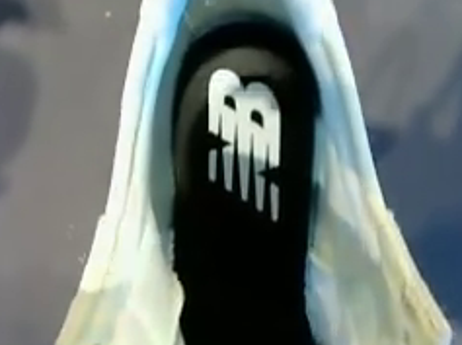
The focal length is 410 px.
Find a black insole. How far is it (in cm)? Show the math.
Location: (244, 92)
Edge pixels: (174, 237), (308, 228)
Size in the image = sqrt((308 - 174)**2 + (237 - 228)**2) = 134 px
Physical size ~ 5.5 cm
Depth = focal length * physical size / size in the image = 410 * 5.5 / 134 = 16.8 cm
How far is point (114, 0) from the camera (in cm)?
18.6
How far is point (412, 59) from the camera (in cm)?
19.5
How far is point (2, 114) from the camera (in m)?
0.193
